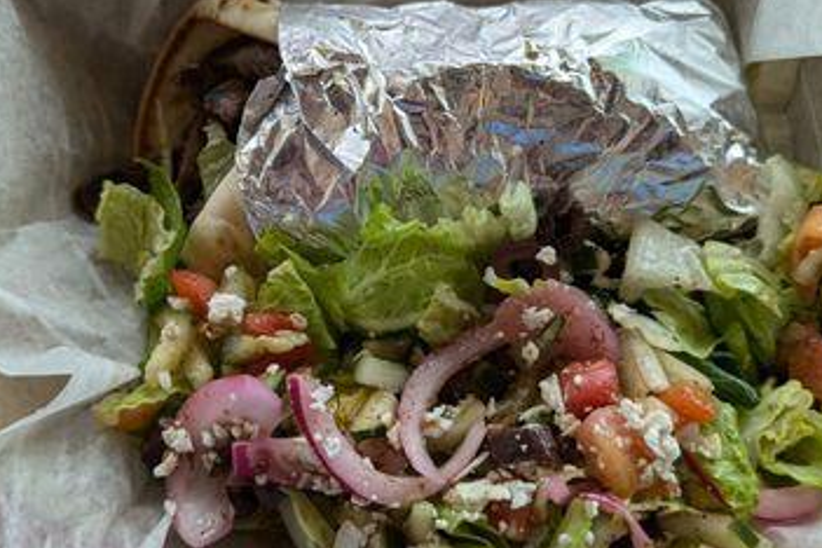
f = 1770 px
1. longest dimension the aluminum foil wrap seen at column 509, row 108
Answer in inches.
I'd guess 5.4 in.
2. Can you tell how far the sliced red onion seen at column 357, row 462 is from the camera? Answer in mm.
The depth is 460 mm.
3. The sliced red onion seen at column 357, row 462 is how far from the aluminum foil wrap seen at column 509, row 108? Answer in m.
Best guess: 0.103 m.
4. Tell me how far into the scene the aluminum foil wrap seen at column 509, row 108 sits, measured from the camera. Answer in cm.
It's roughly 47.6 cm from the lens.
